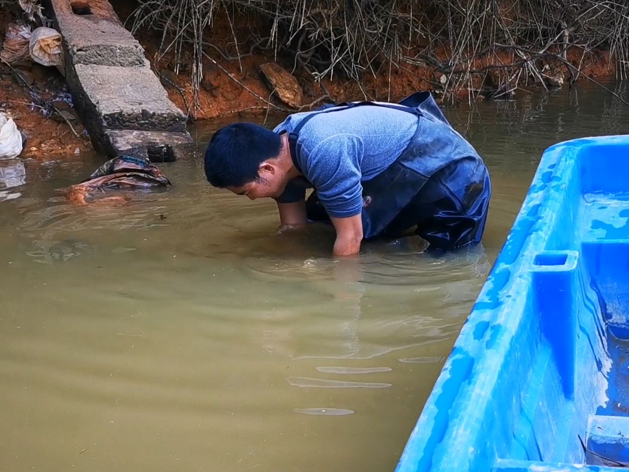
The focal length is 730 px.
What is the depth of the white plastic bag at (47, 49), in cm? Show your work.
Edges: (46, 26), (46, 66)
Physical span ≈ 32.6 cm
Span in pixels = 66 - 26 = 40 px
Depth = focal length * physical span / span in pixels = 730 * 32.6 / 40 = 595.0 cm
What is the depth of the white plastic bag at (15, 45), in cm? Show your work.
Edges: (15, 22), (15, 64)
Physical span ≈ 35.8 cm
Span in pixels = 64 - 22 = 42 px
Depth = focal length * physical span / span in pixels = 730 * 35.8 / 42 = 622.2 cm
